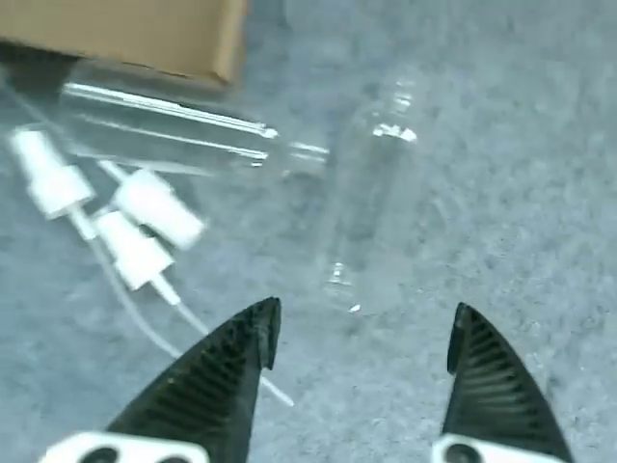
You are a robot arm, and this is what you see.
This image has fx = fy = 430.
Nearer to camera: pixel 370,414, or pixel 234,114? That would be pixel 234,114.
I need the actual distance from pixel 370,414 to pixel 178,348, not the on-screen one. Best guess: 11.5 cm.
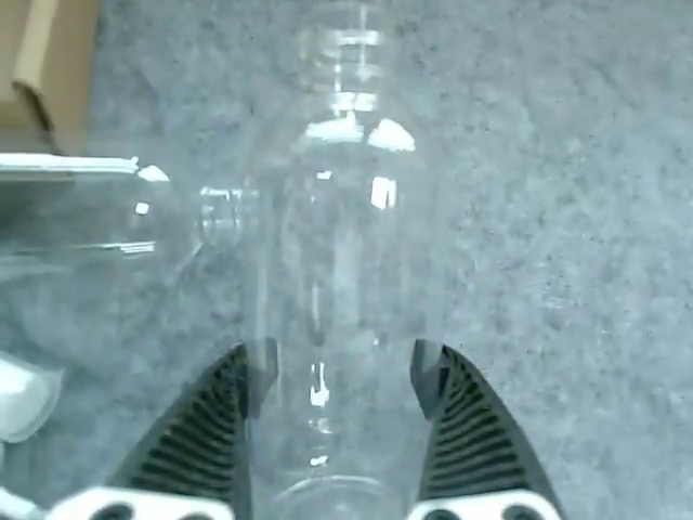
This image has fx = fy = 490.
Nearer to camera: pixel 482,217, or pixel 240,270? That would be pixel 240,270.
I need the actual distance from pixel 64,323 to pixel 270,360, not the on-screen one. Best guess: 5.9 cm.
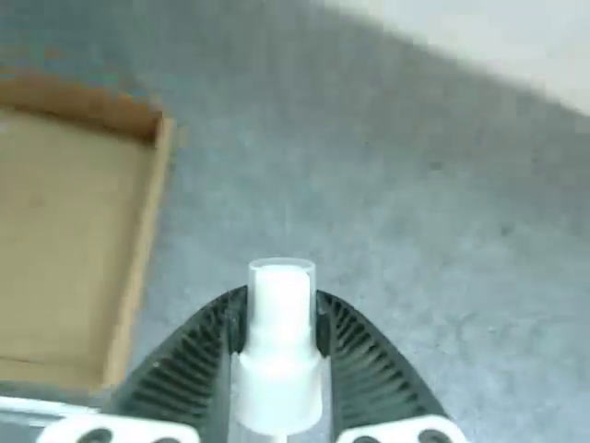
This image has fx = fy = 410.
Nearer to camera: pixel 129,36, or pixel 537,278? That would be pixel 129,36.
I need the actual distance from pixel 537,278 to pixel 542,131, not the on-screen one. Best guess: 12.3 cm.
